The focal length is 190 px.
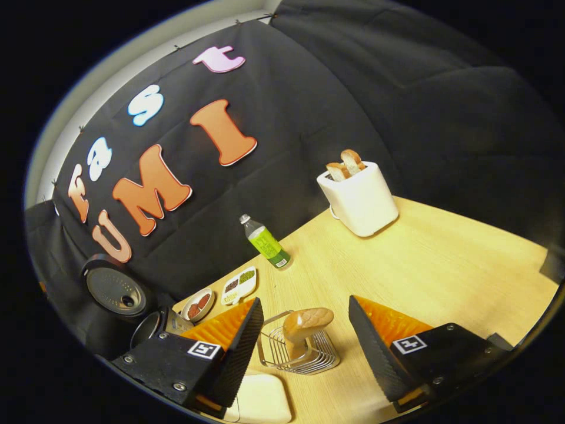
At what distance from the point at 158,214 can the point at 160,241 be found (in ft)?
0.493

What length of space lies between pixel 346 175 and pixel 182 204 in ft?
2.153

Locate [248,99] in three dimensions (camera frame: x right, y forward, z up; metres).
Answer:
(-0.149, 0.629, 0.515)

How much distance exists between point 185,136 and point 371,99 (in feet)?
2.536

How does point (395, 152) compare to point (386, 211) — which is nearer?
point (386, 211)

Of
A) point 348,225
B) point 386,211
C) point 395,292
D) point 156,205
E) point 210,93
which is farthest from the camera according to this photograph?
point 156,205

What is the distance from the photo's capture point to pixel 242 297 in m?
0.515

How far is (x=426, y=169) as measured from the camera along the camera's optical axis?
0.574 metres

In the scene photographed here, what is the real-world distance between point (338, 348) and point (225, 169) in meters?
0.723

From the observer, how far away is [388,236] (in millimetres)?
371

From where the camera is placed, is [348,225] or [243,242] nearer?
[348,225]

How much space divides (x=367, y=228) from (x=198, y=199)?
2.101ft

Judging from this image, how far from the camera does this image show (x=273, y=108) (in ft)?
2.132

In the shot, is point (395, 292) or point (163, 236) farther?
point (163, 236)

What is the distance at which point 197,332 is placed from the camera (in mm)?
85

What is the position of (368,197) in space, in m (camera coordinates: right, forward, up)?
(0.178, 0.363, 0.035)

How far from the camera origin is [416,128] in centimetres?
49.3

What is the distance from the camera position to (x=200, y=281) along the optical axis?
32.61 inches

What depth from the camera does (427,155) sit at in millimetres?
528

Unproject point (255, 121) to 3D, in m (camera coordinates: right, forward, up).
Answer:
(-0.116, 0.661, 0.404)

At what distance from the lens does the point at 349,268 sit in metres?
0.373

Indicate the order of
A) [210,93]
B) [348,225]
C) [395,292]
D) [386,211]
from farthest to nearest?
[210,93], [348,225], [386,211], [395,292]

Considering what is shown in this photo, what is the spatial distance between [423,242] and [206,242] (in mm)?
787
